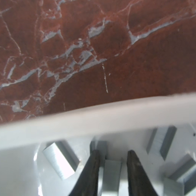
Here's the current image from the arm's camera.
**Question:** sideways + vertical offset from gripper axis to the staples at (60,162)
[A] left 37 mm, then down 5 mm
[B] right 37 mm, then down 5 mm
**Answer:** A

